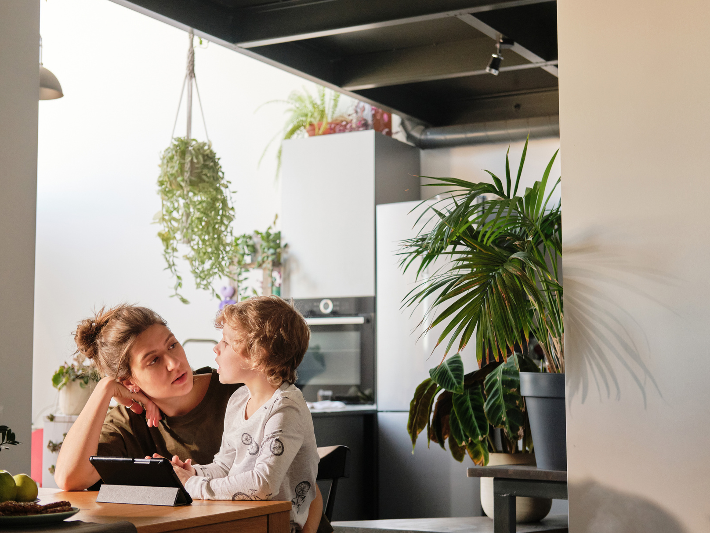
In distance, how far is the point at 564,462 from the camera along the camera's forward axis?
2.56 metres

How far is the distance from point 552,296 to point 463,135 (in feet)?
8.23

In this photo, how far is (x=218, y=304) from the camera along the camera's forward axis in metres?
5.37

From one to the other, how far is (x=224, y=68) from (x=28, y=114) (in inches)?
124

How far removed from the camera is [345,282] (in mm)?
4617

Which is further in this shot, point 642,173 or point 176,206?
point 176,206

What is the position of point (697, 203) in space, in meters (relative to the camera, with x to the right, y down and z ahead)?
(0.97, -0.18, 2.28)

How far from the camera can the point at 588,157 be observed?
2445mm

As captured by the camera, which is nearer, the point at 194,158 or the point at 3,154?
the point at 3,154

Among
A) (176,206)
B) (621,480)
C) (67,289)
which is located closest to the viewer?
(621,480)

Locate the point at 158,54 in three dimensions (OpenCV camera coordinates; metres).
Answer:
(-1.37, -1.48, 5.59)

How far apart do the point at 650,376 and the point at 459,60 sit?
7.98 feet

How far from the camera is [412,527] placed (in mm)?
3580

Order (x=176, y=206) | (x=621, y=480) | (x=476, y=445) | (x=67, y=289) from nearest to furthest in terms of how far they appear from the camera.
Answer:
(x=621, y=480), (x=476, y=445), (x=176, y=206), (x=67, y=289)

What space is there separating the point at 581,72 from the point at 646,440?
1122mm

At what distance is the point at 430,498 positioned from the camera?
430 centimetres

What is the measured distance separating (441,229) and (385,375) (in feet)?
6.26

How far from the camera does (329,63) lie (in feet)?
14.6

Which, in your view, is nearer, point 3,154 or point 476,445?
point 3,154

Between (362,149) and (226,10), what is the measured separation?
1.22 meters

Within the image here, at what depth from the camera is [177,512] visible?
4.83 feet

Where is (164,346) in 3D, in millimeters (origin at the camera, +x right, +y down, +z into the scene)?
(-483, 204, 2035)

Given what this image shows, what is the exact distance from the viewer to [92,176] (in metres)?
5.77
